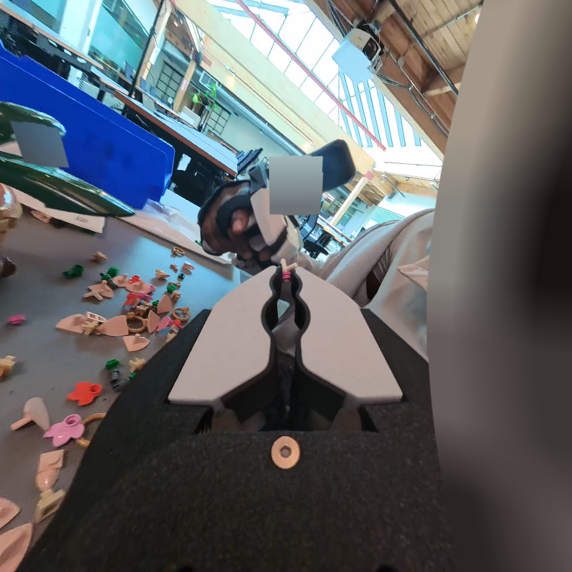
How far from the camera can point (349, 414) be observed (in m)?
0.06

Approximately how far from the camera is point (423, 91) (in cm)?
365.2

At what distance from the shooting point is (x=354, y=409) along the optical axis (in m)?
0.06

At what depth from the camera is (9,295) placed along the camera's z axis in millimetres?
170

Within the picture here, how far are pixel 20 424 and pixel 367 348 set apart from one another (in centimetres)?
16.9

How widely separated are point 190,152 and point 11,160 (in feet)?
5.64

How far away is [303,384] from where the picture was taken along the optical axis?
7.1 centimetres

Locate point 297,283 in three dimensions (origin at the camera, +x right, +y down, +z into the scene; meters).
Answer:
(0.006, -0.001, 0.113)

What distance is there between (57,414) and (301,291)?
0.15 m

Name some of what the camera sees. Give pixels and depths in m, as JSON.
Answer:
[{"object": "blue bin", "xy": [108, 148], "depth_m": 0.341}]

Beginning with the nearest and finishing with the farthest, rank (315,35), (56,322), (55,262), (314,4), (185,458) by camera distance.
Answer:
1. (185,458)
2. (56,322)
3. (55,262)
4. (314,4)
5. (315,35)

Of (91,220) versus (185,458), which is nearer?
(185,458)

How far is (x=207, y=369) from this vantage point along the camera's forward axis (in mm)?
72

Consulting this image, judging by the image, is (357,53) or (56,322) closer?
(56,322)

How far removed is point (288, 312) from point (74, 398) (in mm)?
337

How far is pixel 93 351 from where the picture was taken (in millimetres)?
172

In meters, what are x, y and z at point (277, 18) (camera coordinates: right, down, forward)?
(-0.164, -5.168, 4.628)

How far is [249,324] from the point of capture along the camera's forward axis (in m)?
0.09
